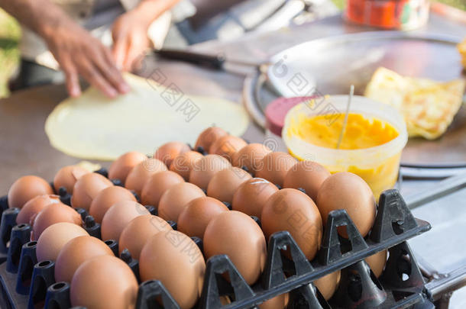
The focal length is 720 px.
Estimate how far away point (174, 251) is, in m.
0.52
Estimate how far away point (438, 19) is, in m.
1.14
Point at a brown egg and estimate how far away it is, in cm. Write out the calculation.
Pixel: (237, 243)
Edge pixels: (214, 217), (261, 271)
Size in pixels = sqrt((261 - 214)**2 + (271 - 217)**2) = 72 px
True size ~ 5.4 cm
Depth = focal length * true size / size in pixels = 720 * 5.4 / 72 = 54.0 cm
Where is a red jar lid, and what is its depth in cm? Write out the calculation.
Pixel: (280, 112)
Edge pixels: (266, 127), (315, 96)
Size in pixels = sqrt((315 - 266)**2 + (127 - 96)**2) = 58 px
True size ~ 6.3 cm
Depth = focal length * true size / size in pixels = 720 * 6.3 / 58 = 78.2 cm
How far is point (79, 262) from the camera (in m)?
0.53
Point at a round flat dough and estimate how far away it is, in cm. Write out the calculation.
Pixel: (137, 120)
Edge pixels: (45, 129), (245, 112)
Size in pixels = sqrt((245 - 45)**2 + (129 - 112)**2) = 201 px
True size ~ 24.5 cm
Depth = focal length * true size / size in pixels = 720 * 24.5 / 201 = 87.8 cm
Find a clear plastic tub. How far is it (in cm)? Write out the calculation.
Pixel: (352, 159)
Edge pixels: (285, 120), (399, 158)
Size in pixels = sqrt((399 - 285)**2 + (158 - 120)**2) = 120 px
True size ~ 10.9 cm
Depth = focal length * true size / size in pixels = 720 * 10.9 / 120 = 65.4 cm
